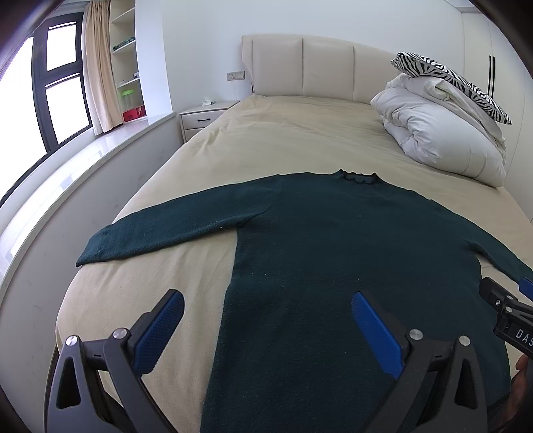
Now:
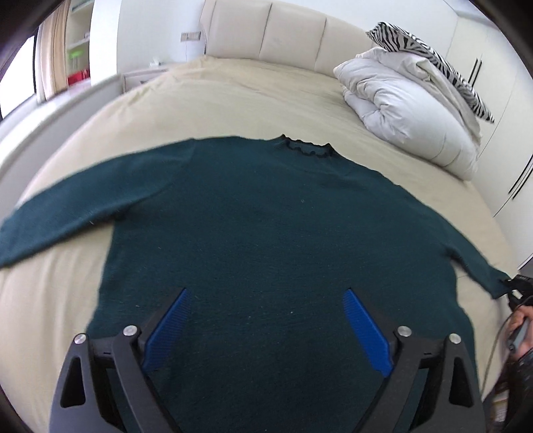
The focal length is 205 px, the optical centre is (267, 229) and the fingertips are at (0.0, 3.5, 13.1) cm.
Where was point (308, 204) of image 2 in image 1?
[362, 218]
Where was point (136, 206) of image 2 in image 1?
[252, 219]
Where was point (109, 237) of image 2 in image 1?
[235, 237]
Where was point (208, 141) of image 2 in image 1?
[289, 176]
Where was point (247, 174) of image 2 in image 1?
[321, 200]
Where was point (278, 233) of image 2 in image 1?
[344, 236]
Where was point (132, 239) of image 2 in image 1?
[253, 238]
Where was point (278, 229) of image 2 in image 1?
[344, 234]
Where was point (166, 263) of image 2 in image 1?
[280, 252]
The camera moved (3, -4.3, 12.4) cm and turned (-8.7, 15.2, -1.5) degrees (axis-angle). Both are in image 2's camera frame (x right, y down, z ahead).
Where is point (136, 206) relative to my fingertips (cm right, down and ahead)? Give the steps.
Same point in image 1: (252, 219)
Lens distortion: too large to triangulate
Depth by eye ≈ 18.7 cm
Right of the camera ≈ -14.1 cm
Down from the camera ≈ -2.5 cm
Offset = (right, down, depth) − fingertips = (-14.1, -2.5, 18.7) − (0.0, 3.5, 13.1) = (-14.1, -6.0, 5.6) cm
Between the fingers? no
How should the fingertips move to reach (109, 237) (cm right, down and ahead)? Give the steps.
Same point in image 1: (235, 237)
Lens distortion: too large to triangulate
Depth by eye ≈ 16.7 cm
Right of the camera ≈ -16.5 cm
Down from the camera ≈ 0.8 cm
Offset = (right, down, depth) − fingertips = (-16.5, 0.8, 16.7) − (0.0, 3.5, 13.1) = (-16.5, -2.7, 3.6) cm
Between the fingers? no
